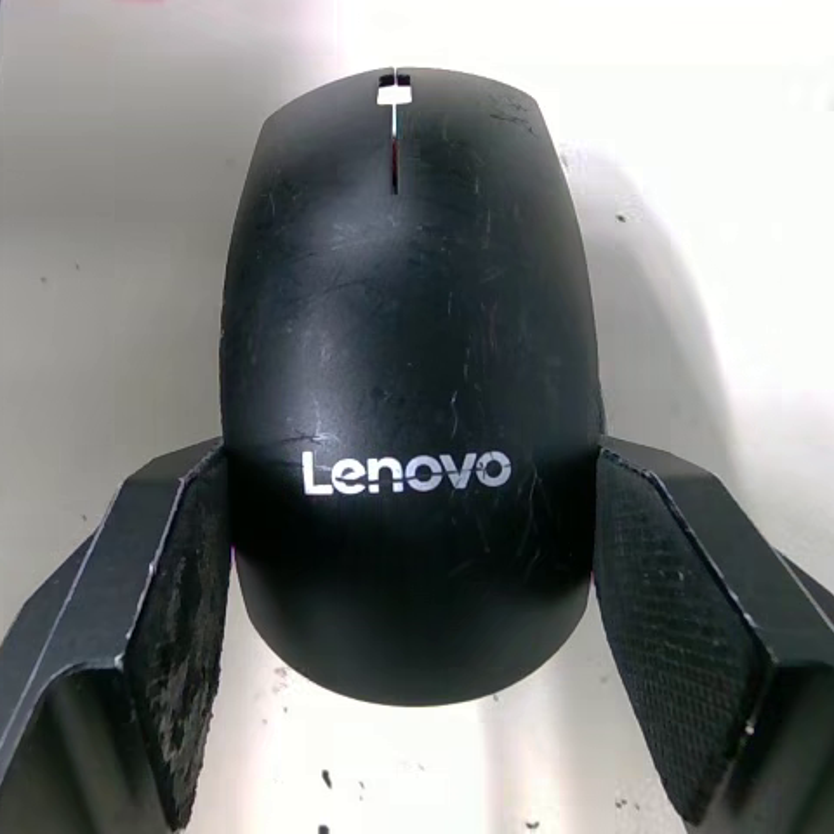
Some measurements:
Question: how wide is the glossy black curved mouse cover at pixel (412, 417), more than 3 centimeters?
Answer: yes

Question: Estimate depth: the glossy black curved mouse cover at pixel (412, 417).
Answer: roughly 8.3 centimeters

